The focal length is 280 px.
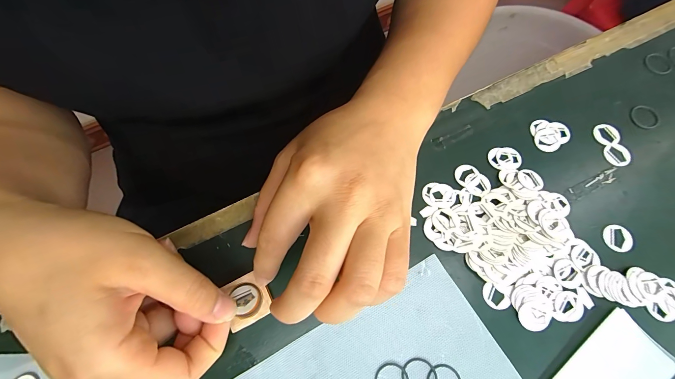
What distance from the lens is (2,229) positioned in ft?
0.406

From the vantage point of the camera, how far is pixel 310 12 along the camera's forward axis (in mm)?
192

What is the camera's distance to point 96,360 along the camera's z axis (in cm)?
11.7

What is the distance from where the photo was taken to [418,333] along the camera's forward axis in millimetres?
179

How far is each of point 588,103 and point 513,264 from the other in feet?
0.510

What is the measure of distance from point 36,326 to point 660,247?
0.407 m

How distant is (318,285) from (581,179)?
21.0cm

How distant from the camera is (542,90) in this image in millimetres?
232

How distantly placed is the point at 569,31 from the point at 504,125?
2.044 ft

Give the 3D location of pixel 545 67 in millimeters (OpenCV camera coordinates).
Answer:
(173, -102, 238)

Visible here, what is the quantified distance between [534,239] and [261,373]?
0.194 meters

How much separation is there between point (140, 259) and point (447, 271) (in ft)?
0.582

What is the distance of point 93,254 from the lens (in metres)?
0.129

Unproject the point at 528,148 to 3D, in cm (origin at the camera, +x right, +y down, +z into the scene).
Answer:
(14.5, -3.1, 21.7)

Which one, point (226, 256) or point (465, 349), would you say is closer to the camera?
point (465, 349)

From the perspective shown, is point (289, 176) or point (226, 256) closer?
point (289, 176)

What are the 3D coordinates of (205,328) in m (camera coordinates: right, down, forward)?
(-0.076, 0.080, 0.165)

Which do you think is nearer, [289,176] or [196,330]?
[289,176]

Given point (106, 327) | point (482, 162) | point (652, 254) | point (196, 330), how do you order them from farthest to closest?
point (652, 254) > point (482, 162) > point (196, 330) > point (106, 327)

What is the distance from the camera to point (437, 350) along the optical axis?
176 mm

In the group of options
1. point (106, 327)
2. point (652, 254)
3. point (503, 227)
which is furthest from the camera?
point (652, 254)

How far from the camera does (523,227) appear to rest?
0.625ft

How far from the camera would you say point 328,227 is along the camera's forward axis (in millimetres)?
126
